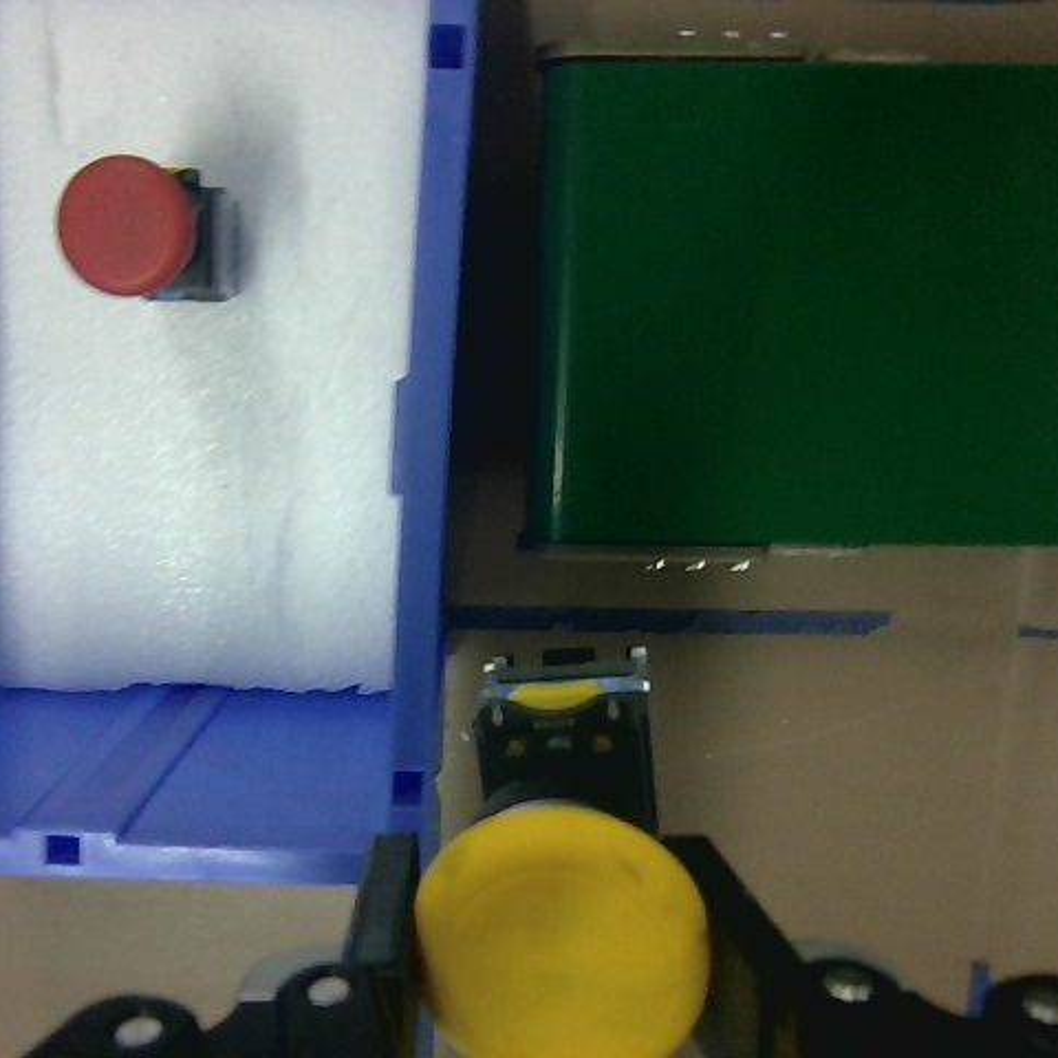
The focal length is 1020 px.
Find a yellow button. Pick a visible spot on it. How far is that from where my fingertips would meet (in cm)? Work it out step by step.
Where the fingertips would meet: pixel (541, 899), depth ≈ 16.0 cm
Yellow button: pixel (560, 924), depth ≈ 12.9 cm
Ahead = object depth − fingertip depth = 12.9 − 16.0 = -3.1 cm
Right of the fingertips ≈ 0.0 cm
Down from the fingertips ≈ -0.8 cm
Straight-line distance = √(ahead² + right² + down²) = √((-3.1)² + 0.0² + (-0.8)²) = 3.2 cm
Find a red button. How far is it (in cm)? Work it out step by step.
Pixel: (126, 210)
Opposite edges: (125, 155), (125, 294)
Size in the image = 294 − 155 = 139 px
True size ≈ 3.8 cm
Depth = focal length × true size ÷ size in the image = 1020 × 3.8 ÷ 139 = 27.9 cm
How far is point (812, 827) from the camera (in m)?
0.428
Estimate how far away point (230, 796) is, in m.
0.311
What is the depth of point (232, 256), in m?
0.350
